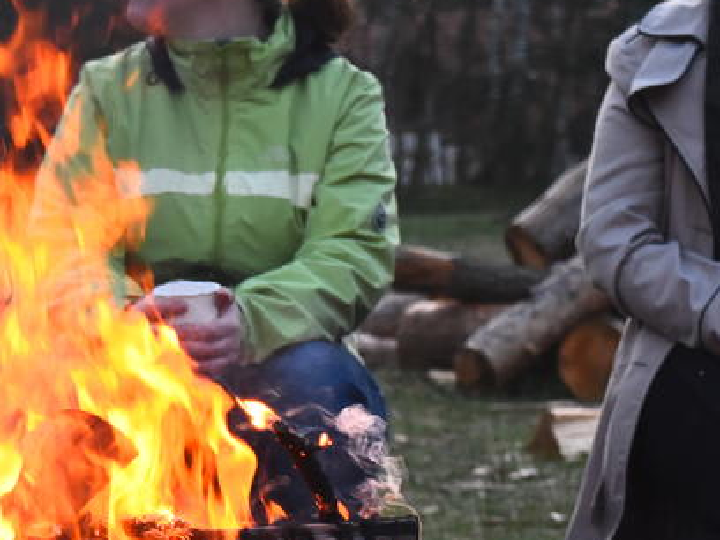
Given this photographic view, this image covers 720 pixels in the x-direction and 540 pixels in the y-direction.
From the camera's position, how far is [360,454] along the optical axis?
3463 mm

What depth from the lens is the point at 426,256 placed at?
35.5 feet

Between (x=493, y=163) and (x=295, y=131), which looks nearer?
(x=295, y=131)

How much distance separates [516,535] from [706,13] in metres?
2.64

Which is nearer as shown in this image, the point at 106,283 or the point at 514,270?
the point at 106,283

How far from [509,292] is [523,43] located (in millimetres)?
18002

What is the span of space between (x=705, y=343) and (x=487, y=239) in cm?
1529

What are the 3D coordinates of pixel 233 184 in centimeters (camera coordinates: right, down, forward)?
(-31, -21, 413)

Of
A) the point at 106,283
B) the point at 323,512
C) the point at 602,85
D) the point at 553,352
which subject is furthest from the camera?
the point at 602,85

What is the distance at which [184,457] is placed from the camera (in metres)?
3.07

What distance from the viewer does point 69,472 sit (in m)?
2.82

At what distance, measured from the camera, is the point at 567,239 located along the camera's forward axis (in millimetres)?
10703

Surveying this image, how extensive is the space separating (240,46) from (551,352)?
240 inches

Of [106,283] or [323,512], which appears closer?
[323,512]

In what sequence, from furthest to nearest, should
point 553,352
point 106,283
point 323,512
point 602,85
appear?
1. point 602,85
2. point 553,352
3. point 106,283
4. point 323,512

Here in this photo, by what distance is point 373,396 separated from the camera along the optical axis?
3984 millimetres

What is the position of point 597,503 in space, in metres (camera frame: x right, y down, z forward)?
(0.56, 0.56, 4.00)

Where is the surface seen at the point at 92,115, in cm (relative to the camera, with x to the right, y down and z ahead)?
(-67, -39, 419)

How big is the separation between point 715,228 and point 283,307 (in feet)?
3.39

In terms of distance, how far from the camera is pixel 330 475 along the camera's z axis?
3.71 metres

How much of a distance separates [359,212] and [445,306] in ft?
21.3

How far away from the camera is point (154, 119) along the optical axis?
13.7 feet

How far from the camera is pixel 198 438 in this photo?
307 cm
